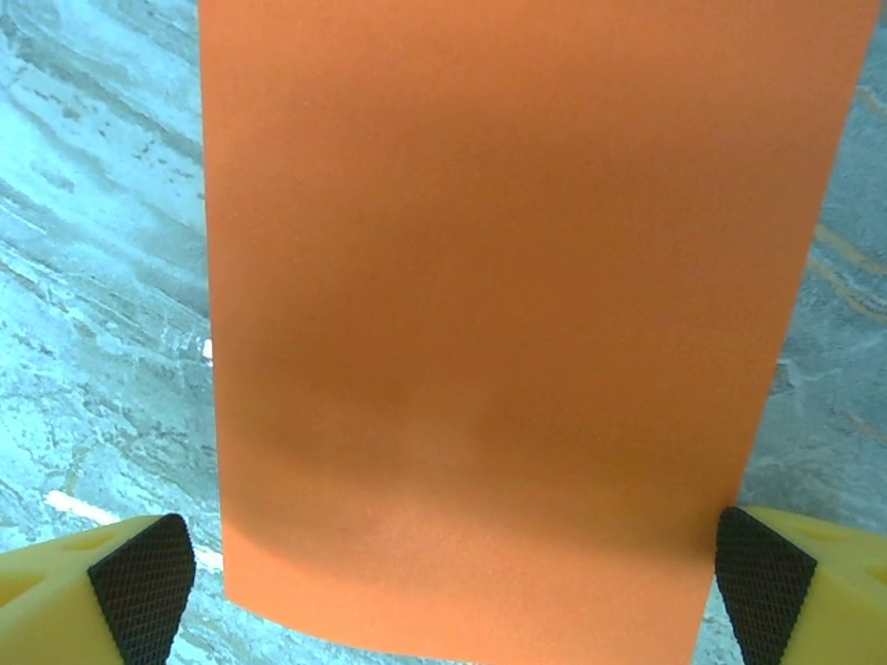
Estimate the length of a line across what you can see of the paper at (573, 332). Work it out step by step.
True size ≈ 9.6 cm
Endpoints: (212, 332), (783, 332)
Apparent size = 783 - 212 = 571 px
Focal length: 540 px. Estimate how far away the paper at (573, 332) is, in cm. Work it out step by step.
Depth = focal length · true size / apparent size = 540 · 9.6 / 571 = 9.1 cm
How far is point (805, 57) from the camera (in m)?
0.07
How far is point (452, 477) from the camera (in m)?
0.10
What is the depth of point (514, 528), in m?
0.10
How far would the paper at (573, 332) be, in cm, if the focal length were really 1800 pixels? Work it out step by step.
Depth = focal length · true size / apparent size = 1800 · 9.6 / 571 = 30.3 cm
